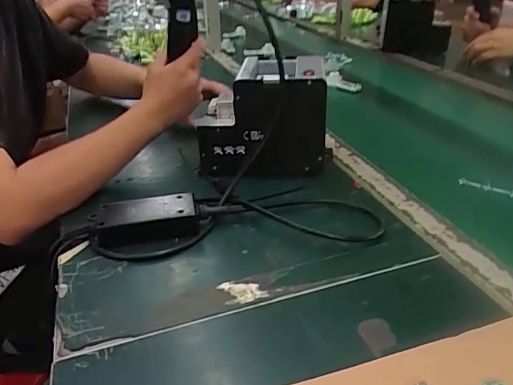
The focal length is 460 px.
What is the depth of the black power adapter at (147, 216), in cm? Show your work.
Opposite edges: (96, 231), (197, 215)
Actual size ≈ 12.2 cm
Size in pixels = sqrt((197 - 96)^2 + (231 - 215)^2) = 102 px
Depth = focal length * actual size / size in pixels = 460 * 12.2 / 102 = 55.0 cm
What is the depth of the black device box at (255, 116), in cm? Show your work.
Opposite edges: (193, 120), (326, 120)
Actual size ≈ 19.7 cm
Size in pixels = 326 - 193 = 133 px
Depth = focal length * actual size / size in pixels = 460 * 19.7 / 133 = 68.1 cm
